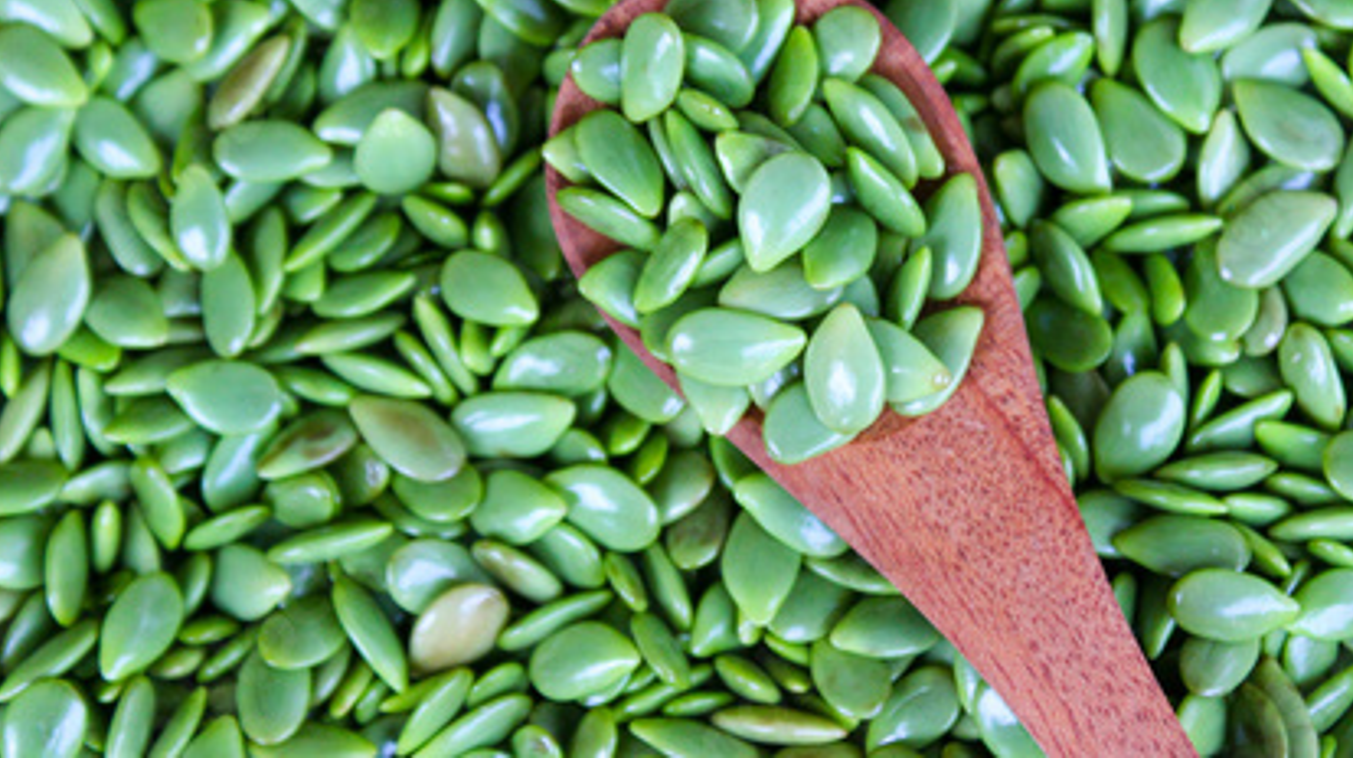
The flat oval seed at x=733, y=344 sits 5.9 inches from the camera.
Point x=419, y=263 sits 6.6 inches from the camera.
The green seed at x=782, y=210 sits 5.9 inches from the camera.
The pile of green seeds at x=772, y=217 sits 5.9 inches from the camera.
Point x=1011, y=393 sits 6.2 inches from the camera.
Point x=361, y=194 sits 6.6 inches from the camera.
